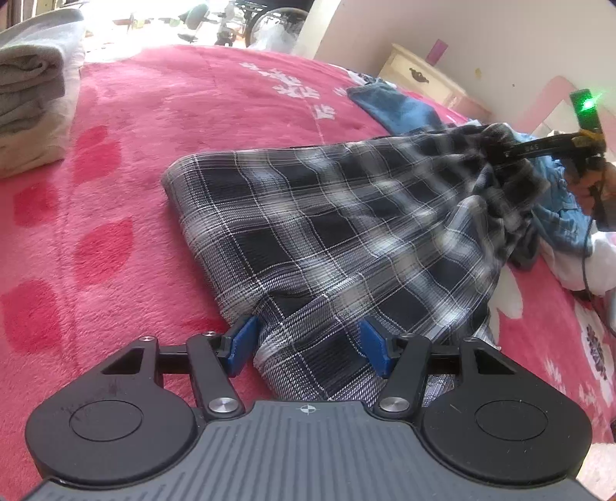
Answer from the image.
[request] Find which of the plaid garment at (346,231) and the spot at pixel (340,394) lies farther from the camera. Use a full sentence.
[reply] Looking at the plaid garment at (346,231) and the spot at pixel (340,394), the one further back is the plaid garment at (346,231).
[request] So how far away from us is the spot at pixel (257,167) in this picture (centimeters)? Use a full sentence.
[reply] From the viewpoint of this photo, the spot at pixel (257,167) is 20.9 centimeters away.
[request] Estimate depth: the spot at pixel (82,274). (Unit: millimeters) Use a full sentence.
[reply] The range from the camera to the spot at pixel (82,274) is 130 millimeters.
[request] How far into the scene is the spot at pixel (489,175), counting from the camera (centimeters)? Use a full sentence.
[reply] Relative to the camera, the spot at pixel (489,175) sits at a depth of 31.8 centimeters.
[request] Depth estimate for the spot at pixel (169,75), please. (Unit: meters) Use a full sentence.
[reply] Relative to the camera, the spot at pixel (169,75) sits at a depth of 0.282 meters.
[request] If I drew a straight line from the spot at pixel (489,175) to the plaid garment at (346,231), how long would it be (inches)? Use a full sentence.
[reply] The real-world distance between the spot at pixel (489,175) and the plaid garment at (346,231) is approximately 10.0 inches.
